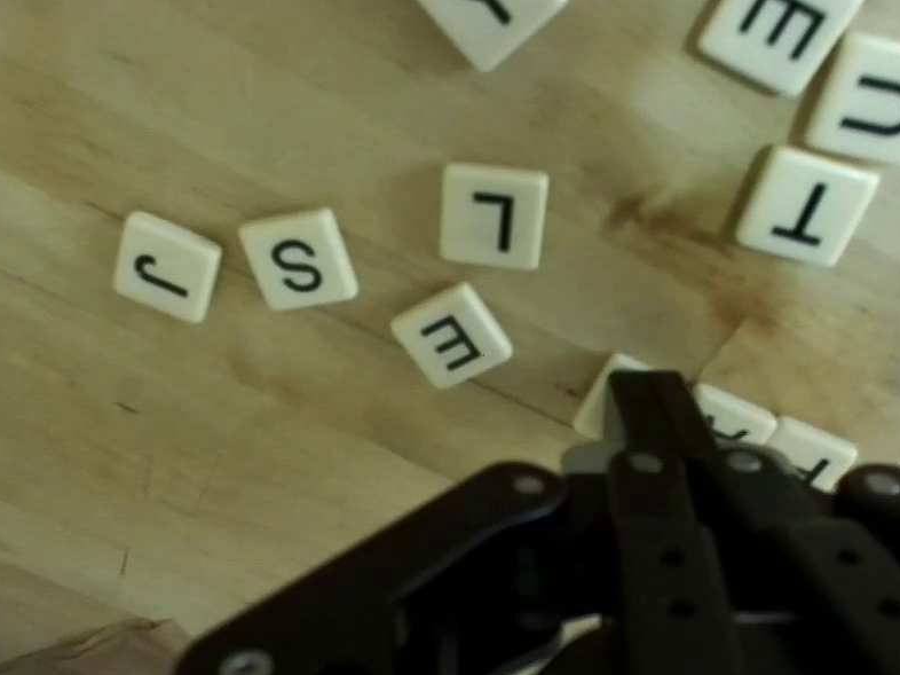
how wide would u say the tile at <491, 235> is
1.9 centimeters

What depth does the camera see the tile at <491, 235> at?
15.5 centimeters

